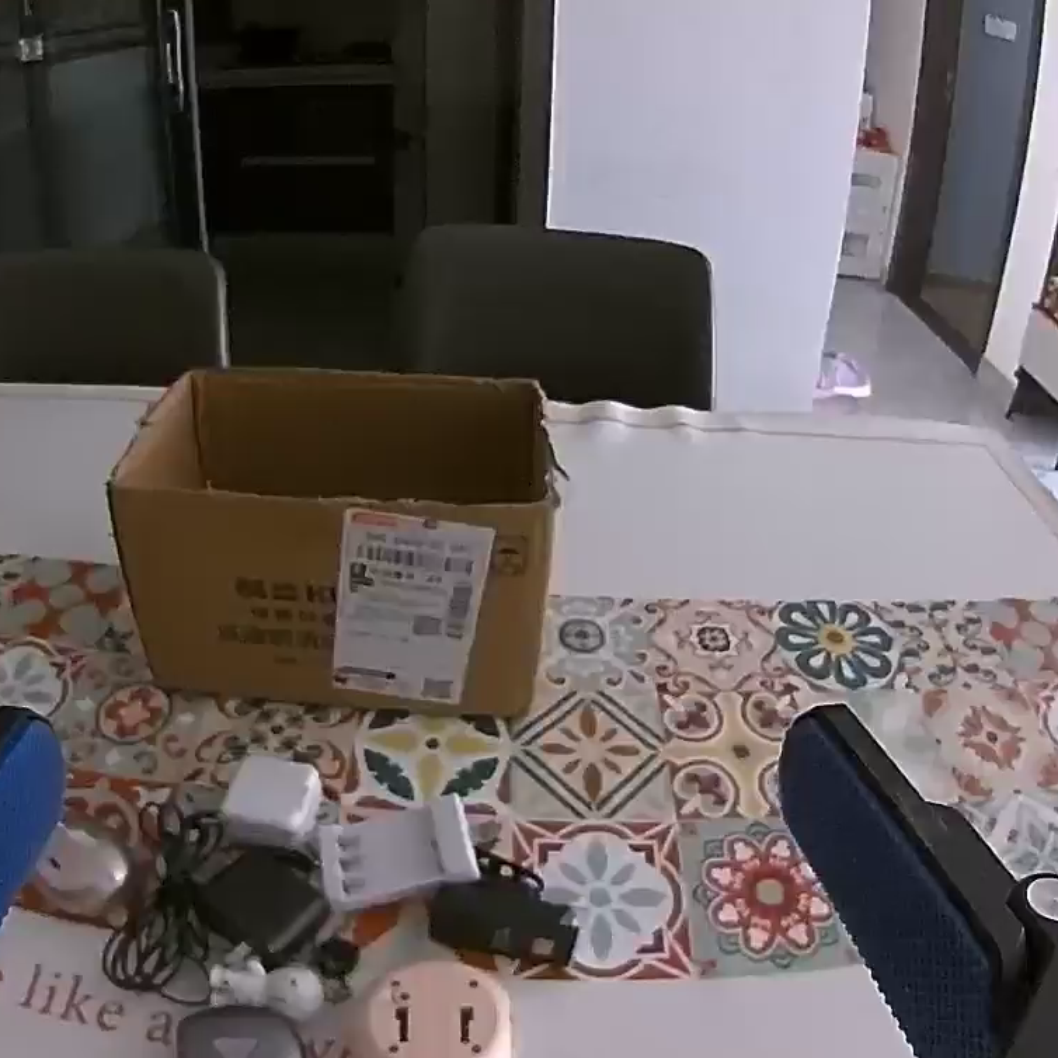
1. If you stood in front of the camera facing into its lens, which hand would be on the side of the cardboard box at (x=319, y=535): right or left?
right
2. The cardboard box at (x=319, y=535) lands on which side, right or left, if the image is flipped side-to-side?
right
